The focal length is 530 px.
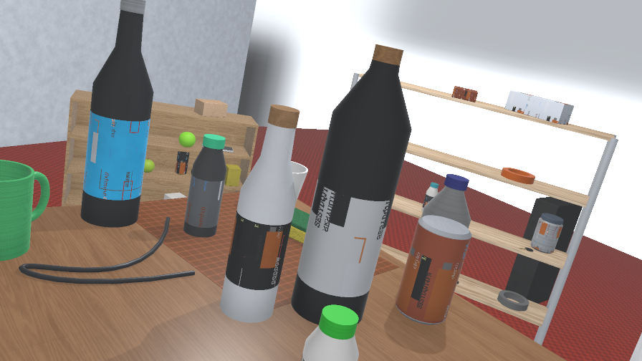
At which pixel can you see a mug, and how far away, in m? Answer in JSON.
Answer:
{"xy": [18, 206], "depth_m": 0.584}

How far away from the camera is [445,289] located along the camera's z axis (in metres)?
0.639

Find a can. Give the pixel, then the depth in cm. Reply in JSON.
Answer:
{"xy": [433, 269], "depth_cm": 63.1}

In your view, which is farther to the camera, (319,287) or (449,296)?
(449,296)

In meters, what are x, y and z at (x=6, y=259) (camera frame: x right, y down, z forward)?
(-0.349, 0.088, 0.592)

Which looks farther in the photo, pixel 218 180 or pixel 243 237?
pixel 218 180

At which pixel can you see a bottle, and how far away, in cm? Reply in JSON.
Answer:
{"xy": [206, 188], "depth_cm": 73.5}

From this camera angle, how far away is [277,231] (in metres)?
0.551

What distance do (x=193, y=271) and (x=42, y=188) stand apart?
0.213 metres

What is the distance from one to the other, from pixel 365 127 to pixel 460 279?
1.641 m

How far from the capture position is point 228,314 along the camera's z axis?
1.894 ft

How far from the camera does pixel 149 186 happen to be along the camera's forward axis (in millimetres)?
2542

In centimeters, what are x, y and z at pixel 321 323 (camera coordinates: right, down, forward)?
(0.0, 11.4, 42.5)

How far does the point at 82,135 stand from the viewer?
2211 millimetres

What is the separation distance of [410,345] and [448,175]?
230 millimetres

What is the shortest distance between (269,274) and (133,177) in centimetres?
27.4

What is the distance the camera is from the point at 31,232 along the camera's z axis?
66.6 cm

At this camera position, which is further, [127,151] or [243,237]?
[127,151]

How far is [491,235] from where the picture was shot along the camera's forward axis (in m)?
1.921

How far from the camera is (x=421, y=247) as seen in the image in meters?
0.636
